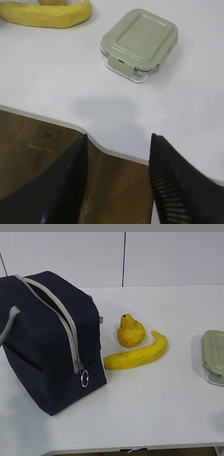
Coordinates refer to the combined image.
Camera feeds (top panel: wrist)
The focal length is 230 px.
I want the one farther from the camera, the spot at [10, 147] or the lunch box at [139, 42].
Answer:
spot at [10, 147]
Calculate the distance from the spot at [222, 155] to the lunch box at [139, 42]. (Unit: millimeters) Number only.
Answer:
223
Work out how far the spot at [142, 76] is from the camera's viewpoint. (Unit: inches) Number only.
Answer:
14.7
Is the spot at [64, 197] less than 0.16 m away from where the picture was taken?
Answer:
yes
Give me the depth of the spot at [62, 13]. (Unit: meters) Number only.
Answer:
0.432
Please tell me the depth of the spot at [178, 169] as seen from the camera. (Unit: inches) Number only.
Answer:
3.3
